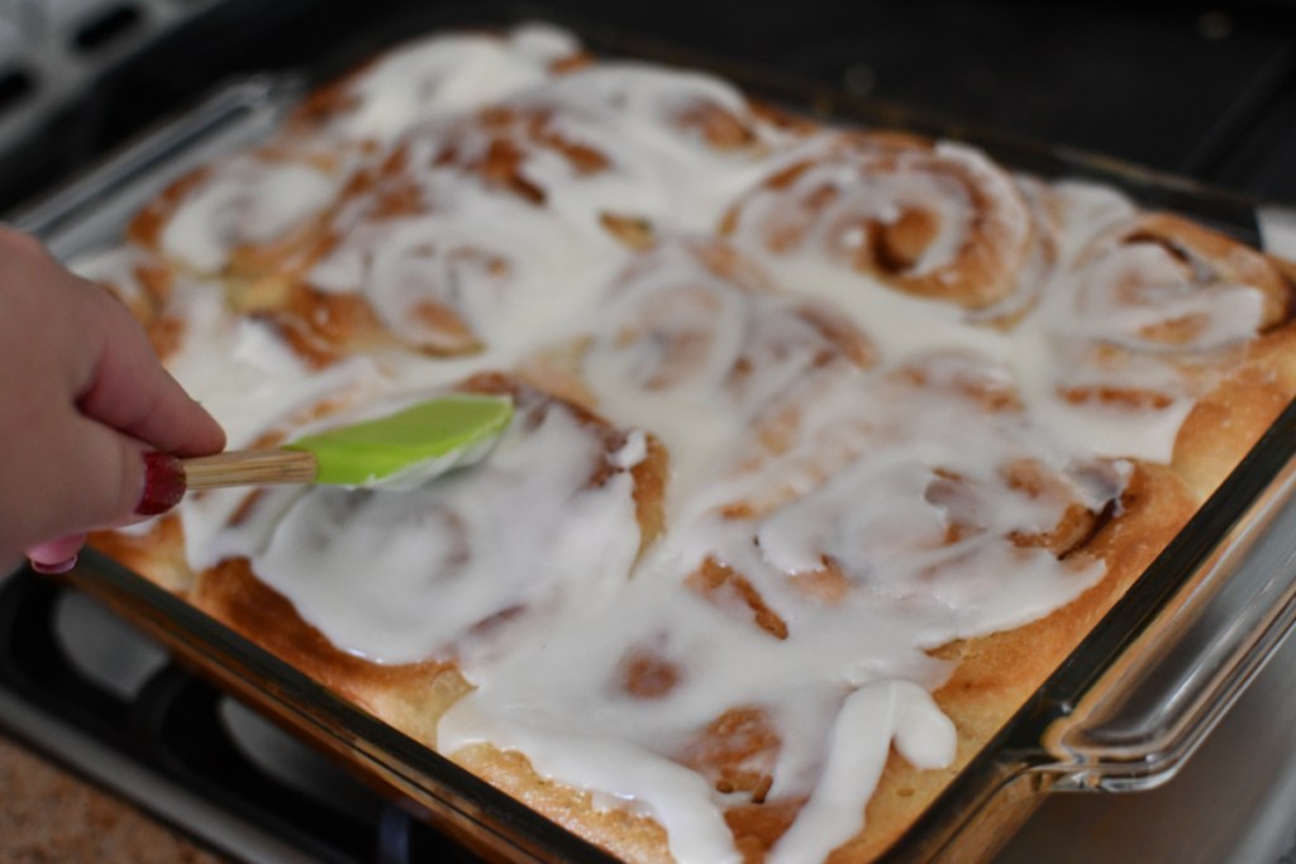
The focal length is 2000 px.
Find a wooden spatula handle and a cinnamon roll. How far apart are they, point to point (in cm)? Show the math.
Wooden spatula handle: at (249, 468), depth ≈ 44.6 cm
Cinnamon roll: at (905, 219), depth ≈ 57.2 cm
Offset across the image ≈ 17.6 cm
Depth offset = 57.2 - 44.6 = 12.6 cm
Total distance = sqrt(offset across the image^2 + depth offset^2) = sqrt(17.6^2 + 12.6^2) = 21.6 cm
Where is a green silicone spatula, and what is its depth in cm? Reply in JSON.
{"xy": [353, 450], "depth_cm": 48.4}
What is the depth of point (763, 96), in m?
0.67
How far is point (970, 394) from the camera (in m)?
0.52
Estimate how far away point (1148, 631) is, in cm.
43.9
